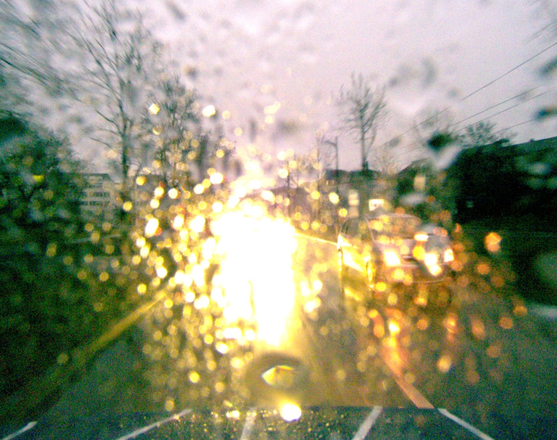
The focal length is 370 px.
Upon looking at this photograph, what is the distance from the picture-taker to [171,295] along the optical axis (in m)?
8.34

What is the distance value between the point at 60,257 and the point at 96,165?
29023mm

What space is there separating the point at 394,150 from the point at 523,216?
13.7m

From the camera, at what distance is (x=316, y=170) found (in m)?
28.4

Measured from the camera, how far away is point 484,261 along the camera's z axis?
11869 millimetres

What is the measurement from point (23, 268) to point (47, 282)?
413cm

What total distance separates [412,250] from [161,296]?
553 centimetres

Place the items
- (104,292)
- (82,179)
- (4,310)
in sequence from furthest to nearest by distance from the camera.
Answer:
(82,179), (104,292), (4,310)

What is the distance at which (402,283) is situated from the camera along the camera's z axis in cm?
820

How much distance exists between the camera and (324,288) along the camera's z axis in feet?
28.6

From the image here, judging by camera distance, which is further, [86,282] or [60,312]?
[86,282]

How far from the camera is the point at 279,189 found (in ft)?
198

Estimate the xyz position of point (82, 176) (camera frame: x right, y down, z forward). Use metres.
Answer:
(-25.22, -5.62, 45.54)

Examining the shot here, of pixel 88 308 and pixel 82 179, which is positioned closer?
pixel 88 308

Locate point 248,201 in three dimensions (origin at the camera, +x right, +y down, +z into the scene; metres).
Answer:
(-1.49, -0.85, 17.47)

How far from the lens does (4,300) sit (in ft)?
22.2

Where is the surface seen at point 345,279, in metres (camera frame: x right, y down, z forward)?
(1.67, 1.55, 9.68)

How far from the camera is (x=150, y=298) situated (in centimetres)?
742

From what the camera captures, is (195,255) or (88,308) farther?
(195,255)

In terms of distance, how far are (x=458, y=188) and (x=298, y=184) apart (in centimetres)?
2213

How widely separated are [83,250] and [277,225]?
19657mm

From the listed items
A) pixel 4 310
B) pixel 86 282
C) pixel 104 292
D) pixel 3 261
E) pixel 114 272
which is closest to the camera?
pixel 4 310

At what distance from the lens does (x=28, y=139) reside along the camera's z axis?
2239cm
